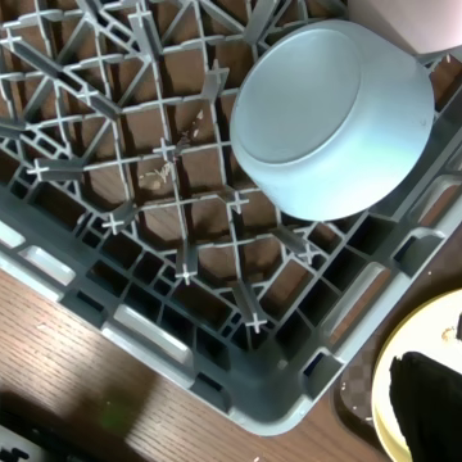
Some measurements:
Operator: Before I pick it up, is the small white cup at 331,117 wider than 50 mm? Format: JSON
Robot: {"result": true}
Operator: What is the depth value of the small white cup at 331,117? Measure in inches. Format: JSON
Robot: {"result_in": 9}
